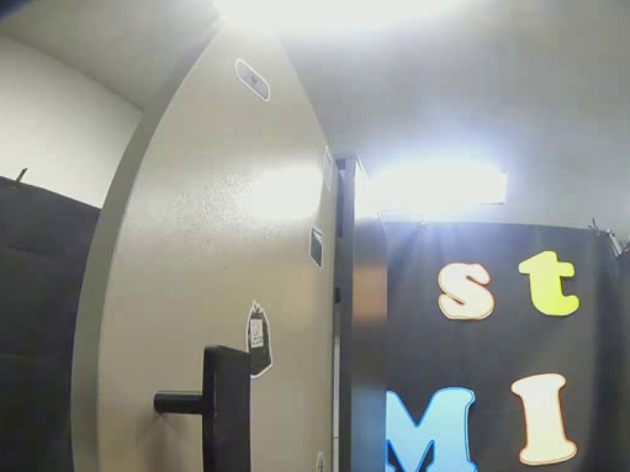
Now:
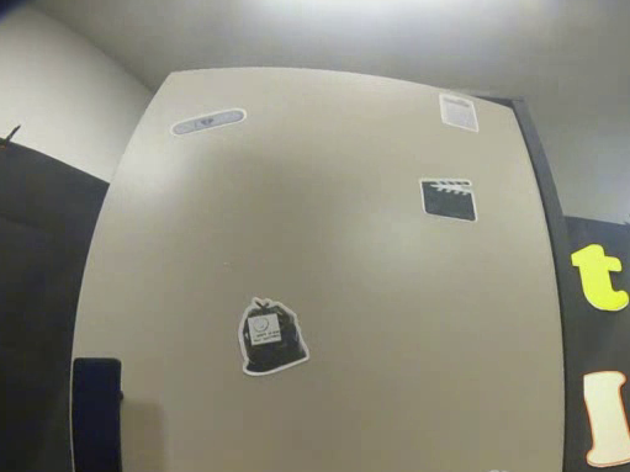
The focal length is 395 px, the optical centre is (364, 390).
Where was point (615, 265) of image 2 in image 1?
[568, 270]
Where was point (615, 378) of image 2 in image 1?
[555, 381]
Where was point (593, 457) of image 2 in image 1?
[526, 456]
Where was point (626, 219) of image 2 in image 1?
[589, 224]
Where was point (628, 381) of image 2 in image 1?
[568, 383]
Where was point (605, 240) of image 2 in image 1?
[561, 246]
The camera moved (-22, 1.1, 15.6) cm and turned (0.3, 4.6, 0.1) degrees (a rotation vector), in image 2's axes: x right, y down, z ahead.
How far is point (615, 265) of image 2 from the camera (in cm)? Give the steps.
Match in image 1: (568, 270)
Lens distortion: too large to triangulate
Depth ≈ 101.6 cm
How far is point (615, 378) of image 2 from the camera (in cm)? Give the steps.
Match in image 1: (555, 381)
Lens distortion: too large to triangulate
Depth ≈ 90.7 cm
